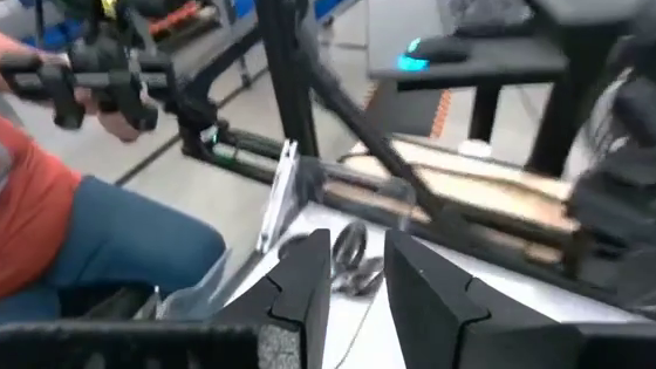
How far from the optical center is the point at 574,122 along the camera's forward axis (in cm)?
74.0

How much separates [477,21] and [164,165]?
6.103ft

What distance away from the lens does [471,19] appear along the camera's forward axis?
2.571ft

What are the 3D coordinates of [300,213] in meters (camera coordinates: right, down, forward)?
(-0.041, 0.043, 0.558)

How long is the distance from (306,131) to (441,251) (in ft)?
0.75

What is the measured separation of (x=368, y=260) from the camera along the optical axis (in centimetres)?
48.1

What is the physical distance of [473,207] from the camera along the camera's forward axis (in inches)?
19.73

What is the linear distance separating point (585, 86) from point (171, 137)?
219.2 cm

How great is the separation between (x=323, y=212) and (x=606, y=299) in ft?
1.14

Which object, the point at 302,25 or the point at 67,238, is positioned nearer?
the point at 302,25

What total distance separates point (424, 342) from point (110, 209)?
82.1 cm

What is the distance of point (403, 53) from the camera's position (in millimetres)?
760

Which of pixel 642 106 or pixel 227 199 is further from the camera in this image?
pixel 227 199

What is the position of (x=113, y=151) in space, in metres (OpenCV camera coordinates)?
(-1.324, -0.202, 2.290)

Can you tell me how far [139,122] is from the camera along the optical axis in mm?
506

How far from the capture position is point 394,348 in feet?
1.30

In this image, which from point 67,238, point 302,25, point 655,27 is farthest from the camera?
point 67,238

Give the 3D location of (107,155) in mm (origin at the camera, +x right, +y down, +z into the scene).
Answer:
(-1345, -178, 2263)

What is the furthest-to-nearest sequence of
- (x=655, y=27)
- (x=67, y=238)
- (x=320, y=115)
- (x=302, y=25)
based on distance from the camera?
(x=67, y=238), (x=320, y=115), (x=302, y=25), (x=655, y=27)

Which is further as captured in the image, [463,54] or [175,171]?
[175,171]

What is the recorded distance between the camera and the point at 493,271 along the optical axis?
45.6 centimetres

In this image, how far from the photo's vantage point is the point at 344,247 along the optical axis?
0.49 meters

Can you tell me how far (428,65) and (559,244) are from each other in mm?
405
